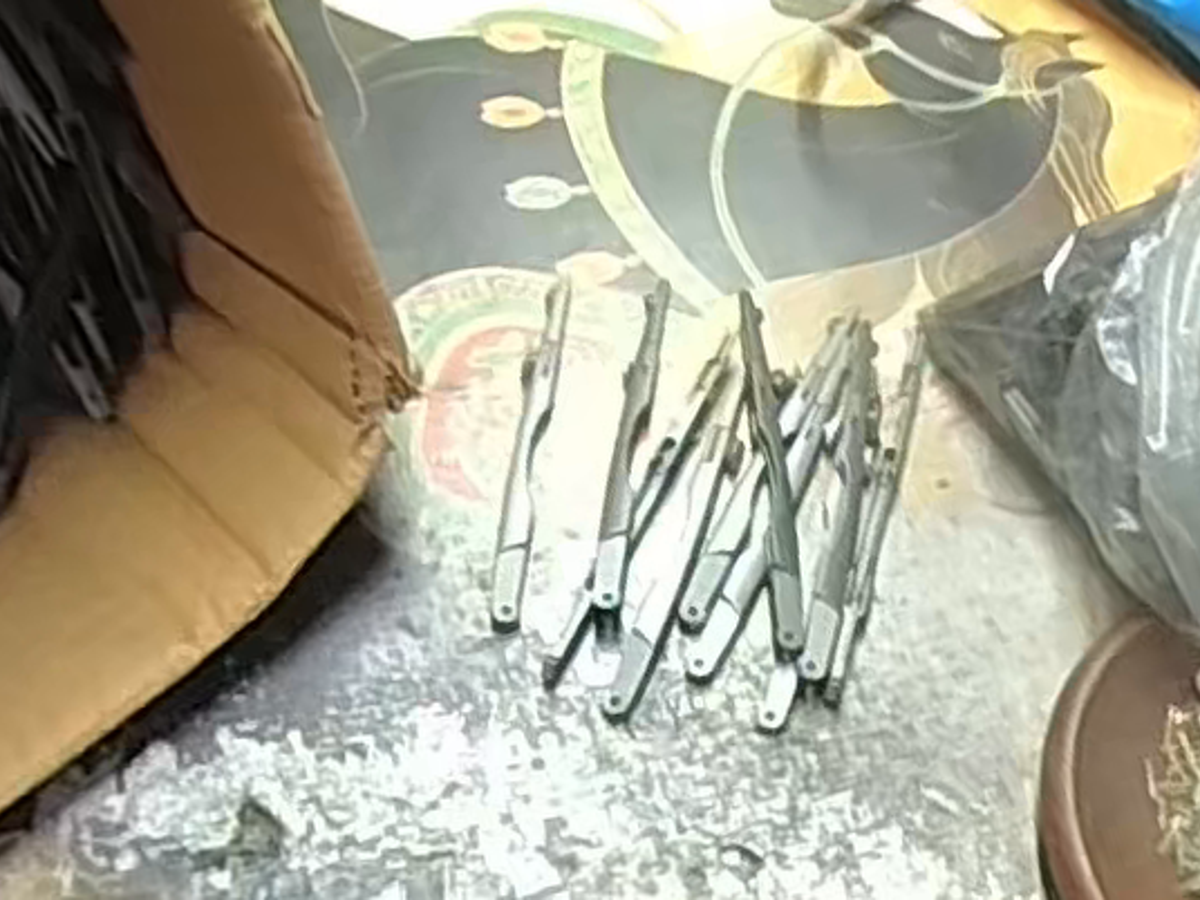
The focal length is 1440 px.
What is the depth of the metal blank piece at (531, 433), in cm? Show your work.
Opposite edges: (555, 281), (501, 632)
Actual size: about 8.7 cm
Size in the image = sqrt((555 - 501)^2 + (632 - 281)^2) = 355 px
Distance = focal length * actual size / size in the image = 1440 * 8.7 / 355 = 35.3 cm
